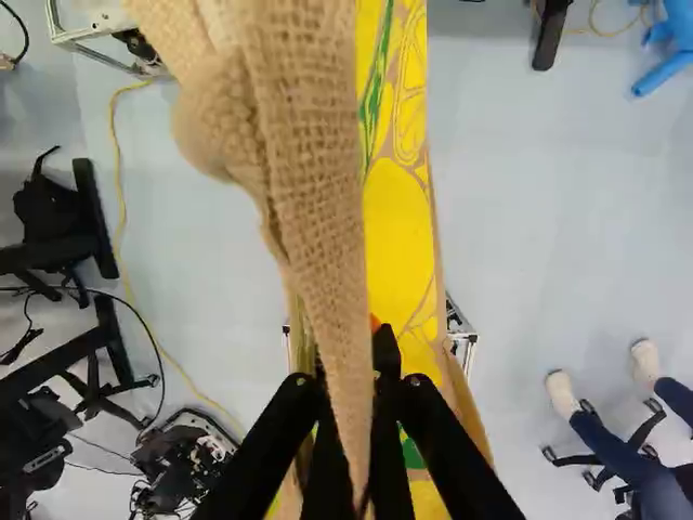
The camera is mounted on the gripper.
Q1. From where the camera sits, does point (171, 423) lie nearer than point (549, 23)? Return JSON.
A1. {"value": false}

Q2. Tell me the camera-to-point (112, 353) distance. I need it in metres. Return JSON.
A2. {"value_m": 1.42}

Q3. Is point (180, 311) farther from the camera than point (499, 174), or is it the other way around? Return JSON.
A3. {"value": "point (180, 311)"}

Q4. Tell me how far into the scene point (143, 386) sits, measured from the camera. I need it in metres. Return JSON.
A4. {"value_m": 1.46}

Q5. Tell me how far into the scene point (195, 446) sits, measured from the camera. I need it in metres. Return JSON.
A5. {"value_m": 1.45}

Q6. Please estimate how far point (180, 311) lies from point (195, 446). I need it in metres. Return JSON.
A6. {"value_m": 0.79}

